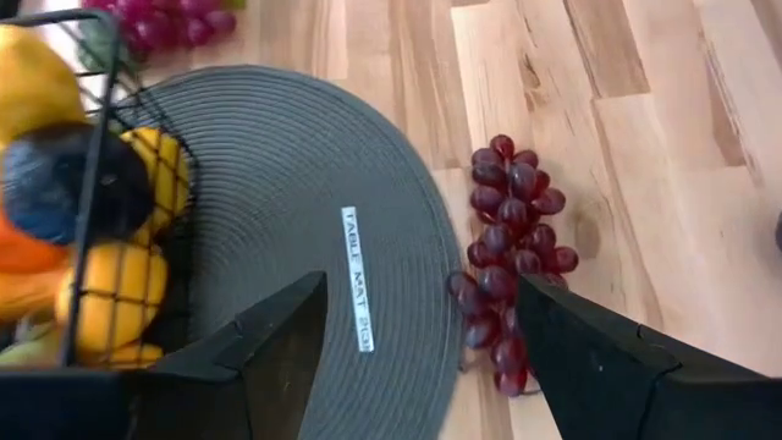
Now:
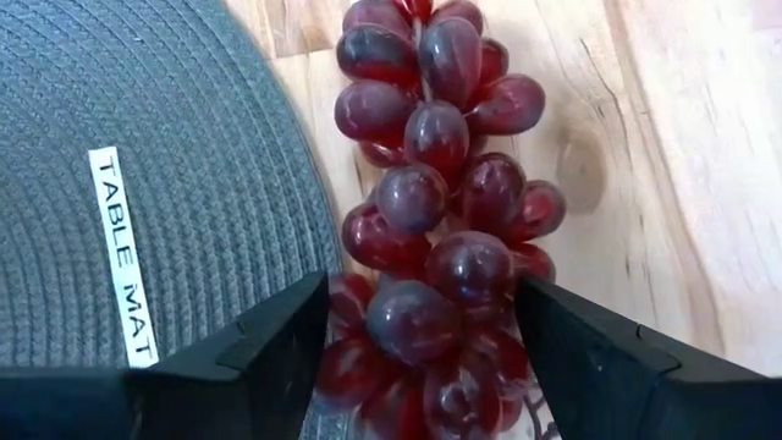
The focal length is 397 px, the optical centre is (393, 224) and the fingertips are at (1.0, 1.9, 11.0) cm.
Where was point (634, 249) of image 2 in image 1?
[616, 280]
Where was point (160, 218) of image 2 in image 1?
[374, 241]
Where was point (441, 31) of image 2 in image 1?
[518, 168]
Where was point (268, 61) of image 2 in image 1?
[429, 171]
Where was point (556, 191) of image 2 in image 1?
[573, 251]
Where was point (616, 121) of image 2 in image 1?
[607, 212]
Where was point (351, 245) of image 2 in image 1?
[471, 256]
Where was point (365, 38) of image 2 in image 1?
[485, 168]
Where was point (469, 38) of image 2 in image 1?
[530, 172]
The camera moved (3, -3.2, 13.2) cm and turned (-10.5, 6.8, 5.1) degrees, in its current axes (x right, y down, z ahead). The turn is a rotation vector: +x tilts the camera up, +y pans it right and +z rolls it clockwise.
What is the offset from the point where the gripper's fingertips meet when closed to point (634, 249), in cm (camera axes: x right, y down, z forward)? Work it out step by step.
In image 1: (616, 280)
Lens distortion: small
Corrected for the turn = (616, 280) rotated by (10.5, -6.8, -5.1) degrees = (557, 189)
Parallax in x = 557 - 634 = -77 px
Pixels from centre = 557 - 393 = 164 px
Depth = (focal length · move right - pixels from centre · move ahead) / parallax = (397 · 3 - 164 · 13.2) / (-77) = (1191 - 2164.8) / (-77) = -973.8 / (-77) = 12.6 cm
Right of the camera = (x - centre x) · depth / focal length = (634 - 393) · 12.6 / 397 = 7.6 cm
Down from the camera = (y - centre y) · depth / focal length = (249 - 224) · 12.6 / 397 = 0.8 cm
Offset = (right, down, depth) - fingertips = (7.6, 0.8, 12.6) - (1.0, 1.9, 11.0) = (6.6, -1.1, 1.6) cm
Would closing now pinch that exact spot? no
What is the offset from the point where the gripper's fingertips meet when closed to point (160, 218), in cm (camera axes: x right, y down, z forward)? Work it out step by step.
In image 1: (374, 241)
Lens distortion: small
Corrected for the turn = (374, 241) rotated by (10.5, -6.8, -5.1) degrees = (324, 171)
Parallax in x = 324 - 160 = 164 px
Pixels from centre = 324 - 393 = -69 px
Depth = (focal length · move right - pixels from centre · move ahead) / parallax = (397 · 3 - (-69) · 13.2) / 164 = (1191 - (-910.8)) / 164 = 2101.8 / 164 = 12.8 cm
Right of the camera = (x - centre x) · depth / focal length = (160 - 393) · 12.8 / 397 = -7.5 cm
Down from the camera = (y - centre y) · depth / focal length = (218 - 224) · 12.8 / 397 = -0.2 cm
Offset = (right, down, depth) - fingertips = (-7.5, -0.2, 12.8) - (1.0, 1.9, 11.0) = (-8.5, -2.1, 1.8) cm
Would closing now pinch that exact spot? no
